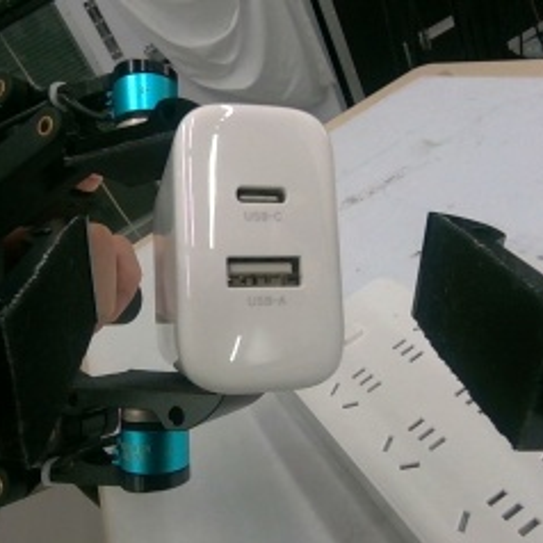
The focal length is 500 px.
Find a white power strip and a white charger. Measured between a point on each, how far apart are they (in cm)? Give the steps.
White power strip: at (407, 434), depth: about 20.5 cm
White charger: at (252, 247), depth: about 8.3 cm
Difference across the image: about 10.2 cm
Depth difference = 20.5 - 8.3 = 12.2 cm
Straight-line distance = sqrt(difference across the image^2 + depth difference^2) = sqrt(10.2^2 + 12.2^2) = 15.9 cm
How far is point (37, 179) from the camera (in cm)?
12.4
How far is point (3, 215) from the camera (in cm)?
13.5
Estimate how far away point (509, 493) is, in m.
0.169
